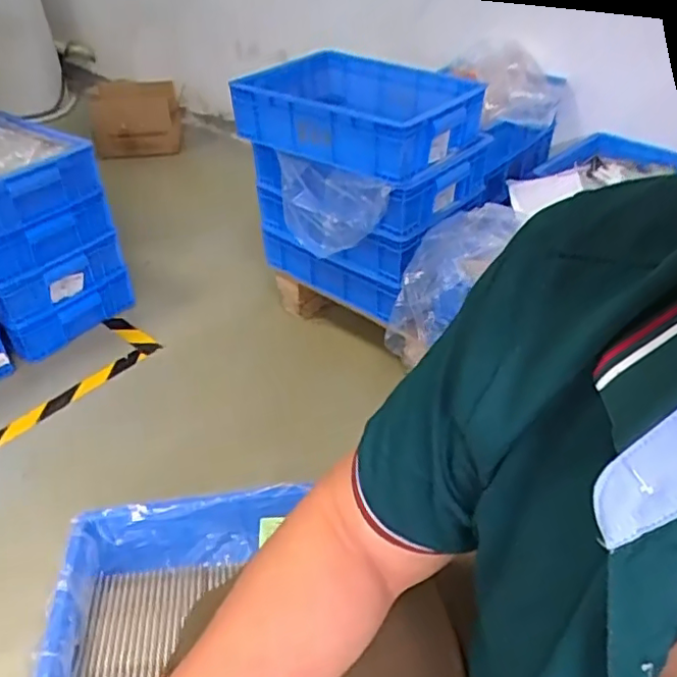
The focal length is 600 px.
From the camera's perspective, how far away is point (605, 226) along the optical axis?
0.24m

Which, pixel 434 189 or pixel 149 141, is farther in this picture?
pixel 149 141

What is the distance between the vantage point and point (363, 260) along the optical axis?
1121mm

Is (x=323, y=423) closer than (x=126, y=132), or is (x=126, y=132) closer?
(x=323, y=423)

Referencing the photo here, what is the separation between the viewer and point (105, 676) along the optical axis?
793 mm

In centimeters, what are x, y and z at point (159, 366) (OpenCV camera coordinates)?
(-39.8, 6.2, 134.4)

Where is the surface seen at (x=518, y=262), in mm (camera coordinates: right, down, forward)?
(78, -33, 261)

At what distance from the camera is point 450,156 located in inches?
43.46

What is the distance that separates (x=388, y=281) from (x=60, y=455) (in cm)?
72.1

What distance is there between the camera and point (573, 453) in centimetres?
23.6

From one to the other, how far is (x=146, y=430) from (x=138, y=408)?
0.05m

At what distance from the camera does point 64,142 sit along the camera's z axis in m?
1.20

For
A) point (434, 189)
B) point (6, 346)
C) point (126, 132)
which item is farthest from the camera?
point (126, 132)

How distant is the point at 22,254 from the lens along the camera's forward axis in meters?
1.19

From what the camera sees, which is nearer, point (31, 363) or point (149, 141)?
point (31, 363)

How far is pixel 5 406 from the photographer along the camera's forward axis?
127.2cm

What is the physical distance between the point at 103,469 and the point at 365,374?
2.134ft

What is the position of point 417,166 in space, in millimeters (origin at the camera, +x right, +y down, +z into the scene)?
(135, -294, 1031)

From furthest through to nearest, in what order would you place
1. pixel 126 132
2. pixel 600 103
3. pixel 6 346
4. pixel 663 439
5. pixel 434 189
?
pixel 126 132
pixel 600 103
pixel 6 346
pixel 434 189
pixel 663 439

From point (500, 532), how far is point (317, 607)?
0.448 feet

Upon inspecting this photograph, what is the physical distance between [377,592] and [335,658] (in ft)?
0.15

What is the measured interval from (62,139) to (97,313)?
0.38 m

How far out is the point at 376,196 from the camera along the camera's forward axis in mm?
1047
